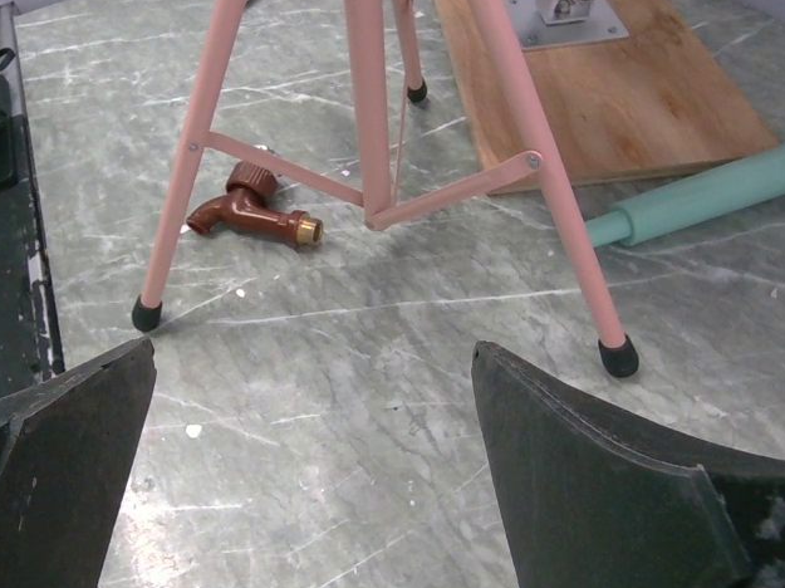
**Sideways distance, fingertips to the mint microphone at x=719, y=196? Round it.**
right 11 inches

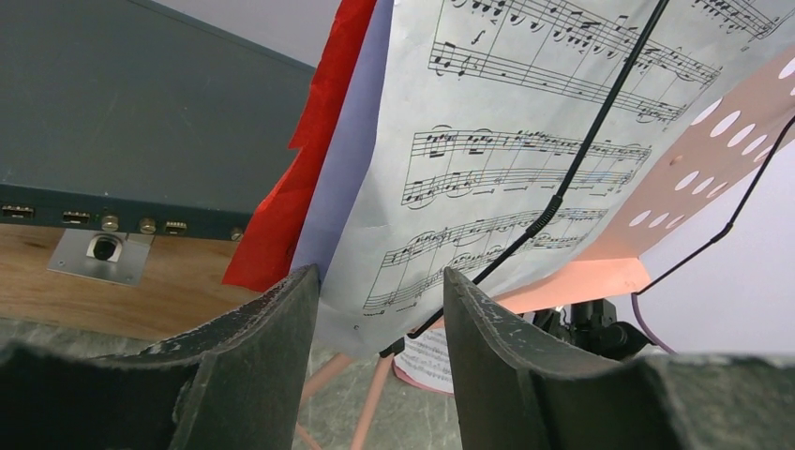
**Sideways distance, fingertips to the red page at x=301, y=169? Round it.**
left 1 inch

